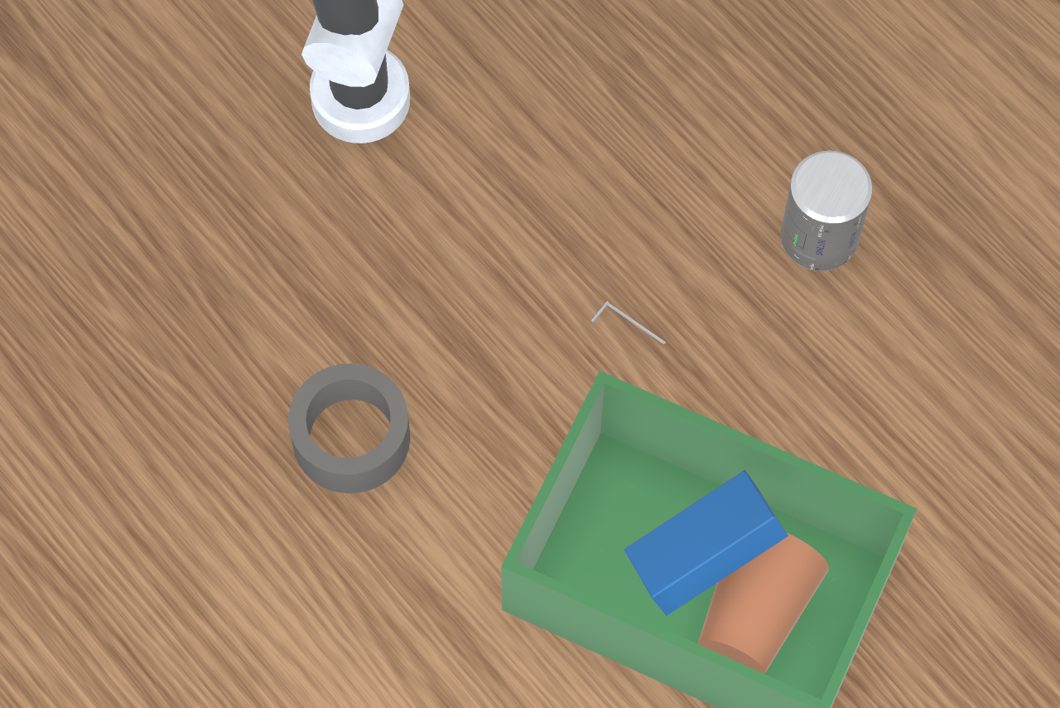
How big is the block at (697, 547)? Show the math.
Physical size ≈ 12.6 cm
Edge pixels: (643, 583), (766, 502)
Size in the image = sqrt((766 - 643)^2 + (583 - 502)^2) = 147 px
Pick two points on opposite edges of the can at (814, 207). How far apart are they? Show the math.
Physical size ≈ 7.2 cm
Edge pixels: (786, 201), (864, 220)
Size in the image = sqrt((864 - 786)^2 + (220 - 201)^2) = 80 px
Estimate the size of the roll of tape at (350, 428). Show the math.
Physical size ≈ 11.7 cm
Edge pixels: (336, 365), (364, 491)
Size in the image = sqrt((364 - 336)^2 + (491 - 365)^2) = 129 px
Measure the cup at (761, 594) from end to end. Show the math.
Physical size ≈ 11.9 cm
Edge pixels: (724, 655), (796, 538)
Size in the image = sqrt((796 - 724)^2 + (655 - 538)^2) = 137 px
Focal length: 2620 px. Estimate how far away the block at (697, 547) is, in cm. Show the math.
Distance from the camera = focal length * physical size / size in the image = 2620 * 12.6 / 147 = 224.6 cm
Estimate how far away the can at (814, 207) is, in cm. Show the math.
Distance from the camera = focal length * physical size / size in the image = 2620 * 7.2 / 80 = 235.8 cm
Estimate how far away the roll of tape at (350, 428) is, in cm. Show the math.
Distance from the camera = focal length * physical size / size in the image = 2620 * 11.7 / 129 = 237.6 cm
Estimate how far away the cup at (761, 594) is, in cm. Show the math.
Distance from the camera = focal length * physical size / size in the image = 2620 * 11.9 / 137 = 227.6 cm
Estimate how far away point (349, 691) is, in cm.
230.5
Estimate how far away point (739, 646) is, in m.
2.239
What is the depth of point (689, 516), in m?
2.265
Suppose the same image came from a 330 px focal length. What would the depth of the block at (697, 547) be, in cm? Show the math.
Distance from the camera = focal length * physical size / size in the image = 330 * 12.6 / 147 = 28.3 cm
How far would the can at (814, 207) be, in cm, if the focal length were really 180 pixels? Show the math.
Distance from the camera = focal length * physical size / size in the image = 180 * 7.2 / 80 = 16.2 cm
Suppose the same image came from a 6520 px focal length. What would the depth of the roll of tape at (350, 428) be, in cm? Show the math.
Distance from the camera = focal length * physical size / size in the image = 6520 * 11.7 / 129 = 591.3 cm
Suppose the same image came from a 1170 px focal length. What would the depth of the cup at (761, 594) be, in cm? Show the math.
Distance from the camera = focal length * physical size / size in the image = 1170 * 11.9 / 137 = 101.6 cm
